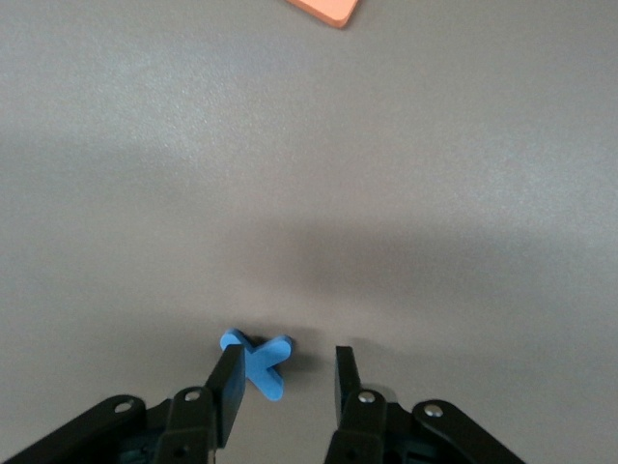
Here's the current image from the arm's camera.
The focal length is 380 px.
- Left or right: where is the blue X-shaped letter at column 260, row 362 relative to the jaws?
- Left for the blue X-shaped letter at column 260, row 362.
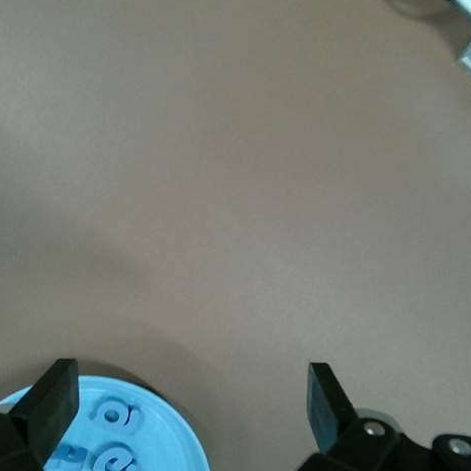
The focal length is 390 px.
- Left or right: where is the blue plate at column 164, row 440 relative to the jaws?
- Left for the blue plate at column 164, row 440.
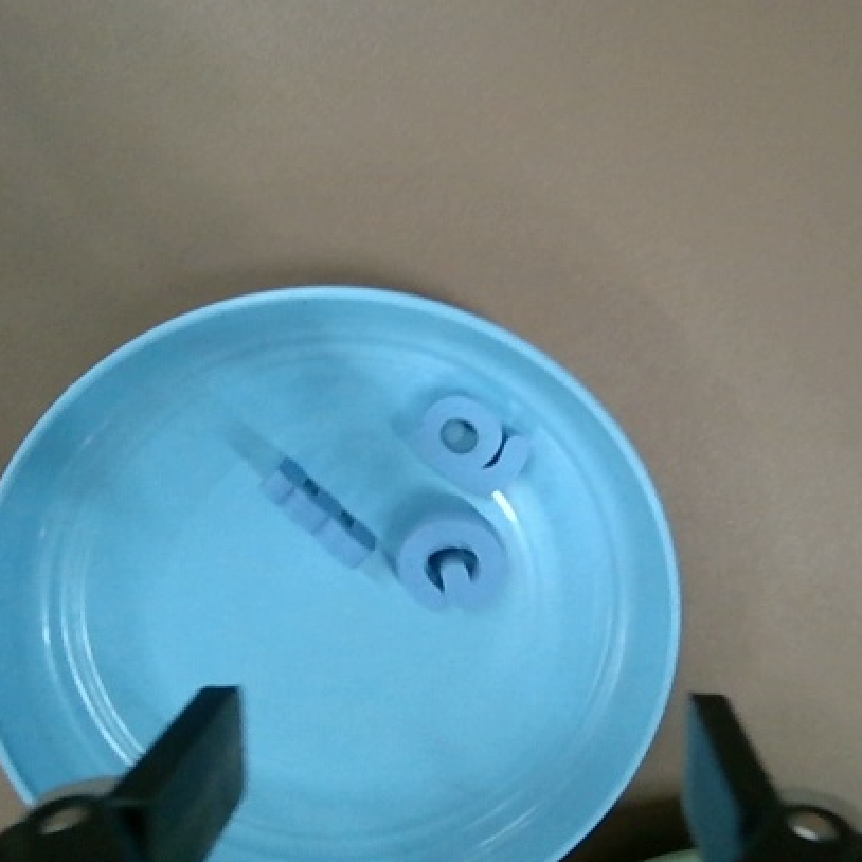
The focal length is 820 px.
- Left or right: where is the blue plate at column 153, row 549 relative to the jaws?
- Left for the blue plate at column 153, row 549.
